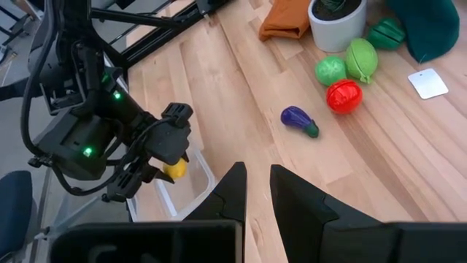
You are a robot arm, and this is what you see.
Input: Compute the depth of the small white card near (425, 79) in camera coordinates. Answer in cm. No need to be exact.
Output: 37 centimetres
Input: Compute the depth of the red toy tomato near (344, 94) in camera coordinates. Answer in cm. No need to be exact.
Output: 37 centimetres
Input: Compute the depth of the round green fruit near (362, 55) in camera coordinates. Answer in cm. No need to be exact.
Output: 39 centimetres
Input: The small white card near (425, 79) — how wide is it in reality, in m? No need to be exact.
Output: 0.04 metres
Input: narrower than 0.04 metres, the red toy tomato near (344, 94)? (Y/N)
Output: N
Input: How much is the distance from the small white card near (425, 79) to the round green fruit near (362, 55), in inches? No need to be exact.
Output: 4 inches
